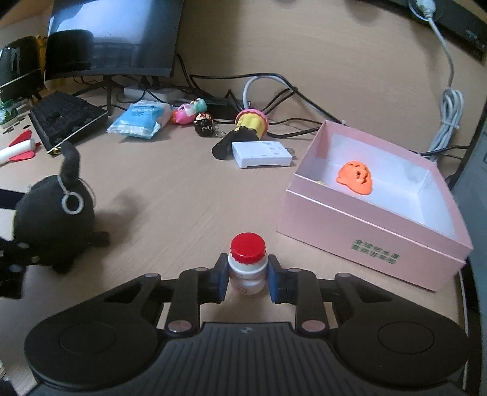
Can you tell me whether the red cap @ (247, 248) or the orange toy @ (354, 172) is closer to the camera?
The nearer one is the red cap.
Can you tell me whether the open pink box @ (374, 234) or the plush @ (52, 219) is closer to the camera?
The nearer one is the plush.
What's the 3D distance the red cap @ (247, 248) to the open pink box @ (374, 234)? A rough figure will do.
It comes to 12 cm.
